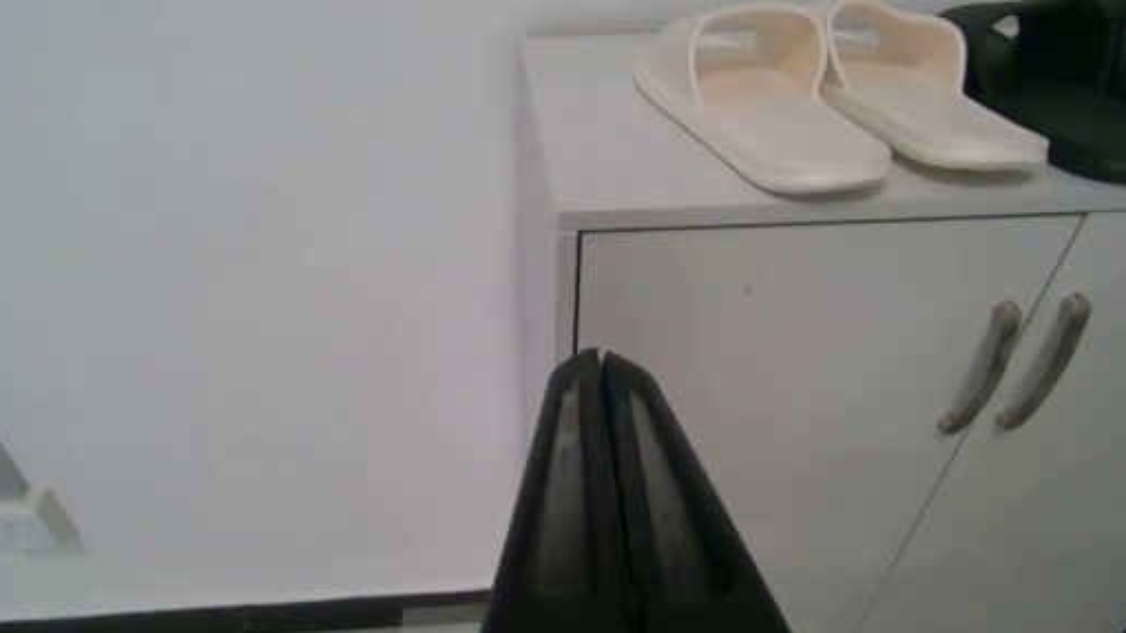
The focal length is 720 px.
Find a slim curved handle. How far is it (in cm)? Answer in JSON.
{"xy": [1071, 319], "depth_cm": 34.1}
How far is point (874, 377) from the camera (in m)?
0.36
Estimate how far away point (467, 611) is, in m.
0.89
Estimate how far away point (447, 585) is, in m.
0.86
